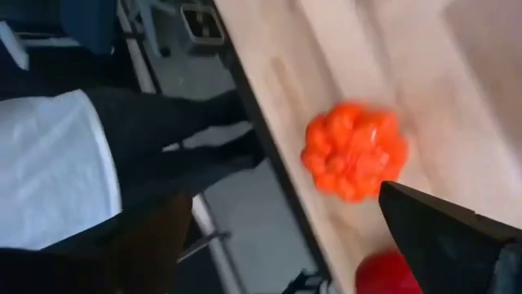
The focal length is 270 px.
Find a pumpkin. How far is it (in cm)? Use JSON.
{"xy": [356, 150], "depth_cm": 18.9}
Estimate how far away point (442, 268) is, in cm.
7.5
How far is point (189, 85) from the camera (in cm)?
174.7
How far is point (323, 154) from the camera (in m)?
0.20
